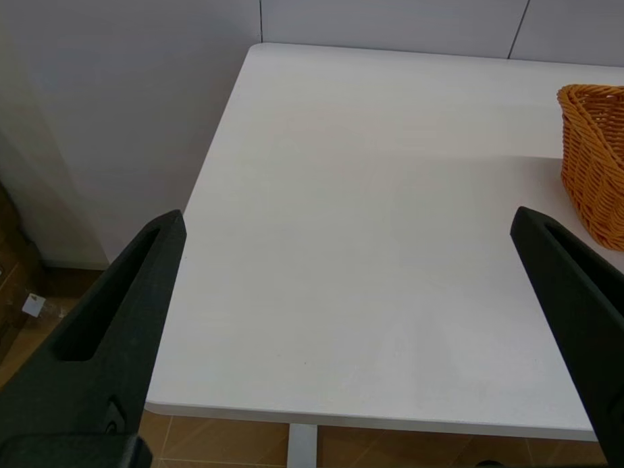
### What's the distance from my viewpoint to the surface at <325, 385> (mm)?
293 millimeters

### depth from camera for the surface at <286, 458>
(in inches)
33.4 inches

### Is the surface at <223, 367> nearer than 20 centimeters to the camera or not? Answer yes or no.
no

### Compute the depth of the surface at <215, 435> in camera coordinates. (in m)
0.878 meters

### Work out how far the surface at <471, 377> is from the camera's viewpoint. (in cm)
30.2 centimeters

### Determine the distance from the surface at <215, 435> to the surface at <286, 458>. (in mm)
151 millimeters

